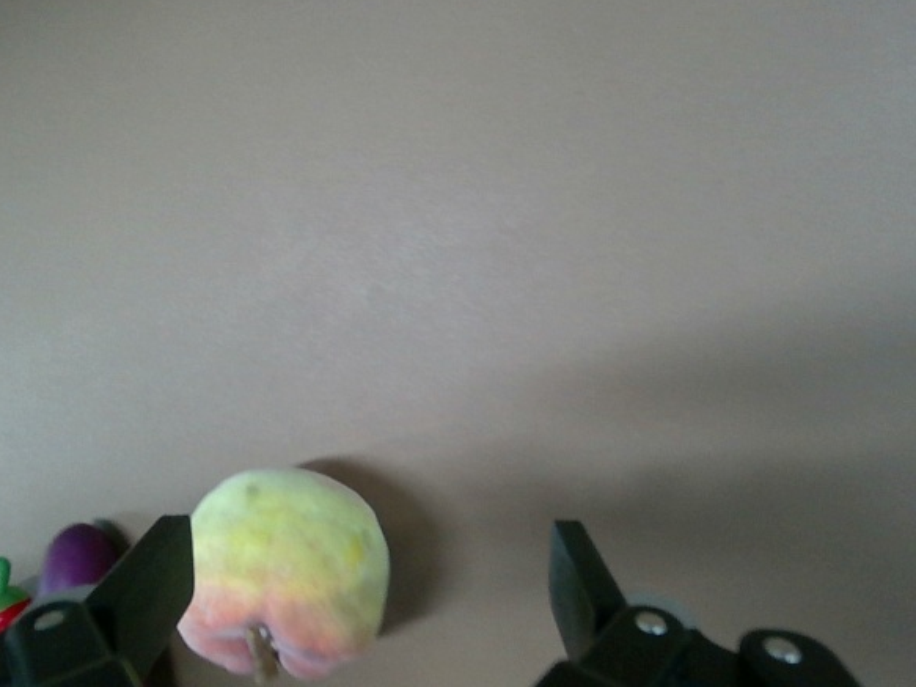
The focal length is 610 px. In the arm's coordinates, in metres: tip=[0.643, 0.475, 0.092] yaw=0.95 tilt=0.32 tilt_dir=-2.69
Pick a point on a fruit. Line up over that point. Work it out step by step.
Fruit: at (289, 544)
Going straight down, the gripper lands at: (452, 461)
Offset right in the picture ≈ -0.046 m
Offset up in the picture ≈ -0.020 m
Picture right, in the arm's axes = (cos(yaw), sin(yaw)) = (cos(0.95), sin(0.95)) = (0.582, 0.813)
Picture up, in the arm's axes = (-sin(yaw), cos(yaw)) = (-0.813, 0.582)
Move = offset right × picture right + offset up × picture up = -0.046 × (0.582, 0.813) + (-0.020) × (-0.813, 0.582) = (-0.011, -0.049) m
Goal = tip + move = (0.643, 0.475) + (-0.011, -0.049) = (0.632, 0.426) m
Length of the move = √((-0.011)² + (-0.049)²) = 0.050 m
Already lined up (within 0.02 m)? 0.050 ≥ 0.02, so no
